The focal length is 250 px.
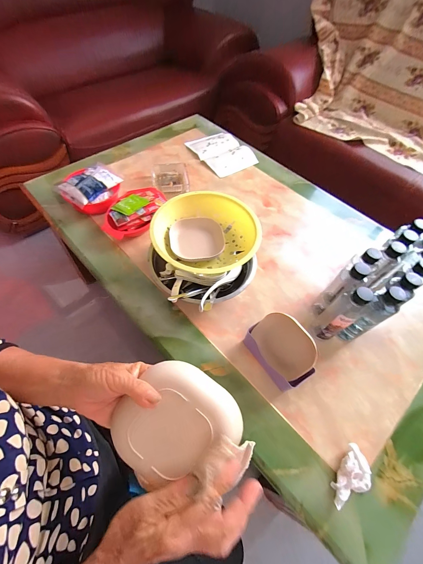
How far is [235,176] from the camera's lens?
926 mm

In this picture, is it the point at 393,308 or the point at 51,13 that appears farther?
the point at 51,13

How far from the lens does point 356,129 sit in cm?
127.9

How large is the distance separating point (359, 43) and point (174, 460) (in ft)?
6.636

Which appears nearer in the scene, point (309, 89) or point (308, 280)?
point (308, 280)

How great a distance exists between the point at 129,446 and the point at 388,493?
0.494 meters

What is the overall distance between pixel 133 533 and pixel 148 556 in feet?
0.076

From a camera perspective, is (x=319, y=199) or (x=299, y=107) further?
(x=299, y=107)

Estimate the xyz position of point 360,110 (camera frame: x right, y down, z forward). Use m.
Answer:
(0.804, -0.928, 1.509)

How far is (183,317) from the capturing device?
0.604m

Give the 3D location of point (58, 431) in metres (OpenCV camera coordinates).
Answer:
(-0.199, 0.196, 0.298)

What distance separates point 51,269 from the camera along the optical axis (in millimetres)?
1331

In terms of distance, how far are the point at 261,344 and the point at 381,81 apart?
65.40 inches

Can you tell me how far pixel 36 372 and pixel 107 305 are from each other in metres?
1.128

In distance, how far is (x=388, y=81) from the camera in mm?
1419

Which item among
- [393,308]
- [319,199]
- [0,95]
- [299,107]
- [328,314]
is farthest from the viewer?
[299,107]

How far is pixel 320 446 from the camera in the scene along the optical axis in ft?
1.550

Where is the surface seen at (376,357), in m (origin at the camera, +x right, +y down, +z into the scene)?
(0.379, 0.179, 0.596)

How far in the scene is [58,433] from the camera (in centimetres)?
29.7

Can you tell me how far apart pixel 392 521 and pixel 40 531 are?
1.795ft

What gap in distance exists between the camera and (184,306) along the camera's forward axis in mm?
614

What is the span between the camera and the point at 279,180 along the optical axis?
3.132ft

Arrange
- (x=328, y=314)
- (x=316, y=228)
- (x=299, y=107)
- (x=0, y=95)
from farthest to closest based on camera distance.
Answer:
(x=299, y=107) > (x=0, y=95) > (x=316, y=228) > (x=328, y=314)
